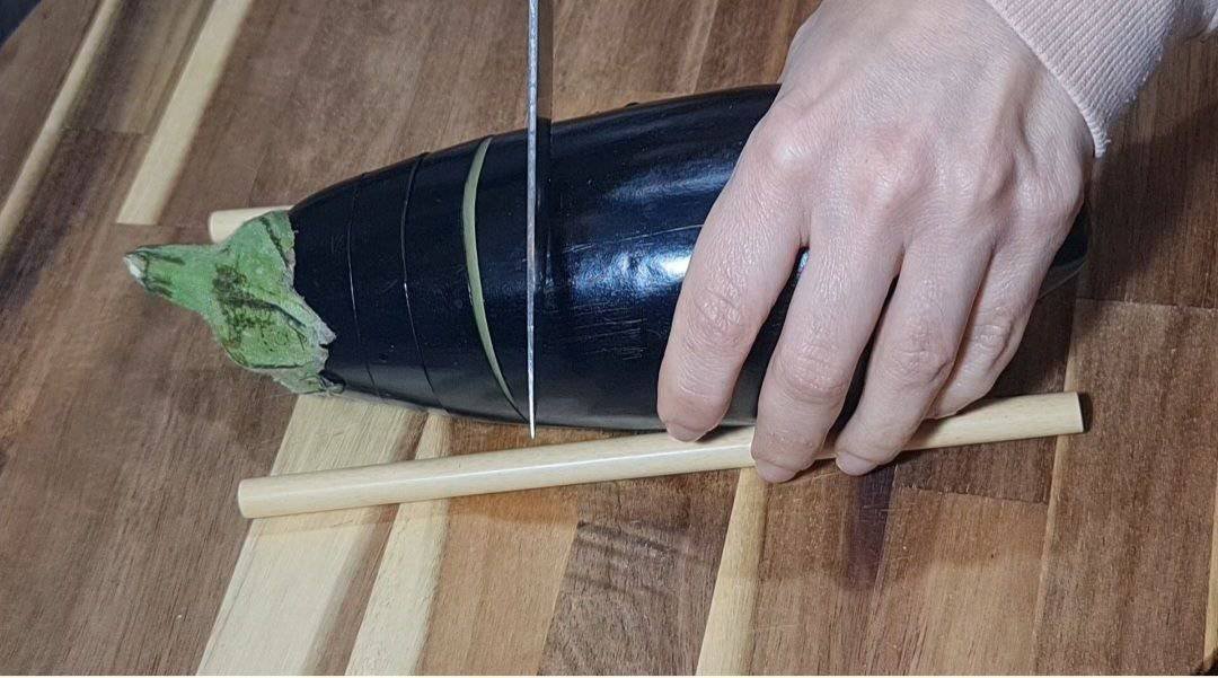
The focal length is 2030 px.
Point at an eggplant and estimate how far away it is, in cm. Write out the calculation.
Pixel: (593, 269)
Edges: (155, 290), (1083, 217)
Size in pixels = sqrt((1083 - 155)^2 + (290 - 217)^2) = 931 px
Real size ≈ 23.8 cm
Depth = focal length * real size / size in pixels = 2030 * 23.8 / 931 = 51.9 cm
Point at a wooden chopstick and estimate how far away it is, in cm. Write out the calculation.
Pixel: (609, 460)
Edges: (238, 496), (1078, 411)
Size in pixels = sqrt((1078 - 238)^2 + (496 - 411)^2) = 844 px
Real size ≈ 22.5 cm
Depth = focal length * real size / size in pixels = 2030 * 22.5 / 844 = 54.1 cm
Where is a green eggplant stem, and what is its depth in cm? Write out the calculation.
Pixel: (245, 299)
Edges: (155, 245), (337, 387)
Size in pixels = sqrt((337 - 155)^2 + (387 - 245)^2) = 231 px
Real size ≈ 6.3 cm
Depth = focal length * real size / size in pixels = 2030 * 6.3 / 231 = 55.4 cm
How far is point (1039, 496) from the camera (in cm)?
53.2
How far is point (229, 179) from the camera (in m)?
0.626
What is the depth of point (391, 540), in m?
0.548
